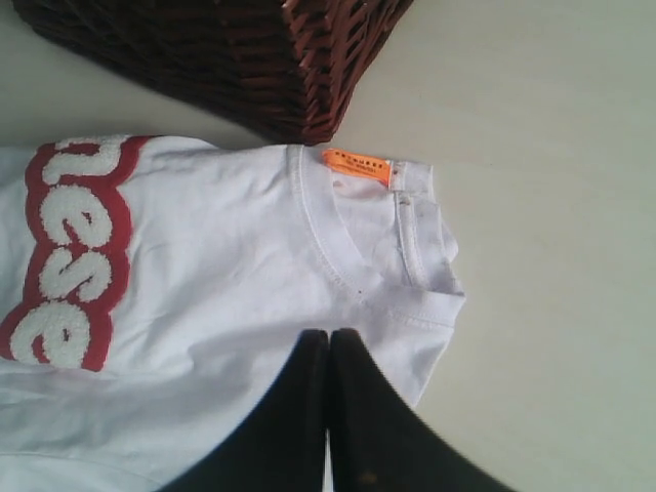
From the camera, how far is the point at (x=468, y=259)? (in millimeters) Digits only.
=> 305
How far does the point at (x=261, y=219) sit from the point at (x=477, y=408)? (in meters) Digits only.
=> 0.158
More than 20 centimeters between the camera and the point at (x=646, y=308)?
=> Yep.
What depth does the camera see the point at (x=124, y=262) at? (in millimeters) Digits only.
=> 280
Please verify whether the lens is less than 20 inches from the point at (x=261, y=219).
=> Yep.
